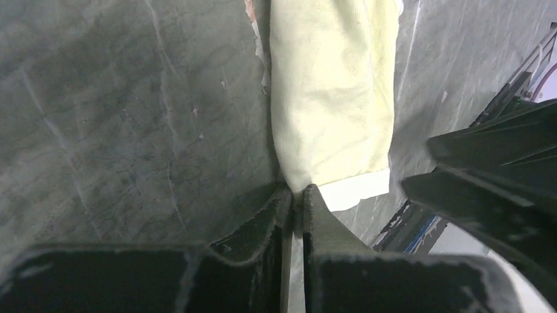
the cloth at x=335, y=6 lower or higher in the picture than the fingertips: higher
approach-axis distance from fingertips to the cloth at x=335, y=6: 3.8 cm
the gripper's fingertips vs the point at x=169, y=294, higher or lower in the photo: higher
